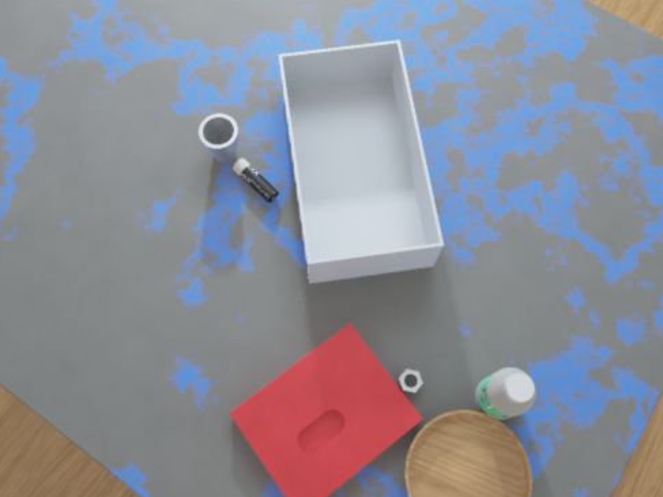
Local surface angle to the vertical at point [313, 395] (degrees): 90 deg
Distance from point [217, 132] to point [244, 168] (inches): 2.5 inches
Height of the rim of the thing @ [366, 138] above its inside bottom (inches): 3.4 inches
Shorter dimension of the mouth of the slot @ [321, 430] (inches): 1.1 inches
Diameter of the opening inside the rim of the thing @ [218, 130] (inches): 1.6 inches
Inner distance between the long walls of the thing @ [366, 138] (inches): 6.2 inches
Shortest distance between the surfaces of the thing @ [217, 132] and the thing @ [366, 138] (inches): 2.6 inches
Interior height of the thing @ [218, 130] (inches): 2.4 inches
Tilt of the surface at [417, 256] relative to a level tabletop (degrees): 90 deg
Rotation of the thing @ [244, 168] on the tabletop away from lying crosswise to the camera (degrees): 45 deg
